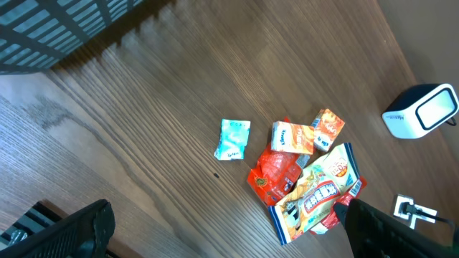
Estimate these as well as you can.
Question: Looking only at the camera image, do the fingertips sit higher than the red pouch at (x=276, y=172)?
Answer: No.

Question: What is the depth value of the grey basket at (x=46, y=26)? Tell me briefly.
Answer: I'd say 205 mm.

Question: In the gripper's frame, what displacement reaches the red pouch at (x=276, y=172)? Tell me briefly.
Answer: Go 86 mm right, 188 mm down and 282 mm forward.

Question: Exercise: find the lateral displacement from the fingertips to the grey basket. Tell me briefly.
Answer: Roughly 162 mm left for the grey basket.

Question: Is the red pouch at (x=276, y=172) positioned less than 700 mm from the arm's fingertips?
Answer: yes

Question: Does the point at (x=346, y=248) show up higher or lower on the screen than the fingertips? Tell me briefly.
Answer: The point at (x=346, y=248) is lower in the photo.

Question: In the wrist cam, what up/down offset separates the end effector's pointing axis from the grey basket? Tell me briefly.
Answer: Should be 65 mm up.

